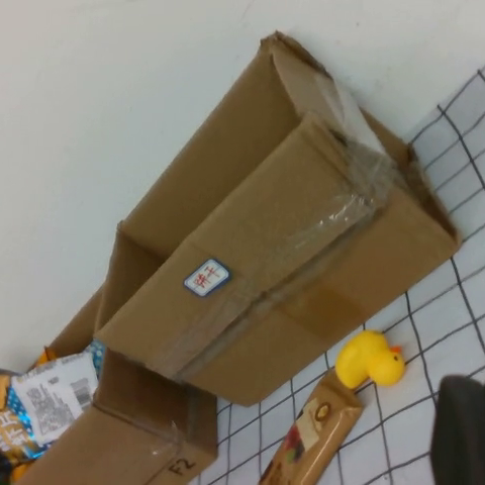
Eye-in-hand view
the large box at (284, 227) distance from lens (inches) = 18.9
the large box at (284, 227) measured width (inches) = 13.4
